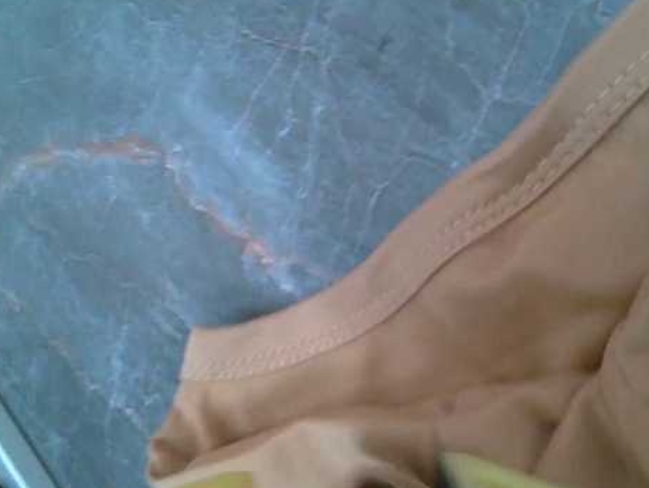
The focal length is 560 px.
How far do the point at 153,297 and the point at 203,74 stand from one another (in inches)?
2.52

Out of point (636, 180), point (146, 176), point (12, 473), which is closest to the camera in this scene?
point (636, 180)

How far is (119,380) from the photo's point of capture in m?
0.173

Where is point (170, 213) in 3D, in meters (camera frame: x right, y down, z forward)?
(-0.043, -0.008, 0.157)

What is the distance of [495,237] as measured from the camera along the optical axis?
11.3cm

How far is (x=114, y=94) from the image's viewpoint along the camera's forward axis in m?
0.164

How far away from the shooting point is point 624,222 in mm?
102

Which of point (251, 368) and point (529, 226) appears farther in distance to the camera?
point (251, 368)

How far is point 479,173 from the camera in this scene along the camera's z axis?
0.375 feet

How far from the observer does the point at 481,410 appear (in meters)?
0.111

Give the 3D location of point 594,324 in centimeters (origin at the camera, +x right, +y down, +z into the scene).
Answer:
(5.2, 1.5, 10.5)

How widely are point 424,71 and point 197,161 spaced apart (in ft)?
0.213

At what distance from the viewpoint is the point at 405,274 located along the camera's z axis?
4.81 inches

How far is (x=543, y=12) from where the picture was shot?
10.7 centimetres

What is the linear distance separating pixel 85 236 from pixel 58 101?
42 millimetres

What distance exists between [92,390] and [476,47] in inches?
6.01

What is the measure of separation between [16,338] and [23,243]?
0.035 metres

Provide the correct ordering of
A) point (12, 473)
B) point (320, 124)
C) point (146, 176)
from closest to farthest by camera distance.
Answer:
point (320, 124) → point (146, 176) → point (12, 473)

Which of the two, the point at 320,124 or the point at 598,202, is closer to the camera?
the point at 598,202

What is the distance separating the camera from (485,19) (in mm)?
113

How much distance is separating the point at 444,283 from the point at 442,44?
0.049 m

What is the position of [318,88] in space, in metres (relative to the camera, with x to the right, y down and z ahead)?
(-0.001, -0.036, 0.132)
